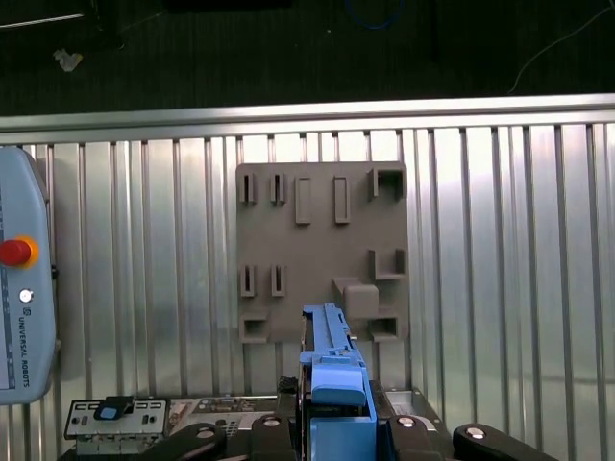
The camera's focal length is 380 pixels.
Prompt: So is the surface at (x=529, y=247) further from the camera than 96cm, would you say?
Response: no

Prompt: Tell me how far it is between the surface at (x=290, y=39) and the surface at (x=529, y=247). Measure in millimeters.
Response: about 1124mm

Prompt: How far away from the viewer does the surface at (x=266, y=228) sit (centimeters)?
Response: about 45.9cm

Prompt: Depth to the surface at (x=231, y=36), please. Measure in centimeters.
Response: about 129.5cm

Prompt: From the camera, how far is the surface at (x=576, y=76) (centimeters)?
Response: about 130.5cm

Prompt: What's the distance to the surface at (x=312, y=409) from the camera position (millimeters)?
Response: about 123mm

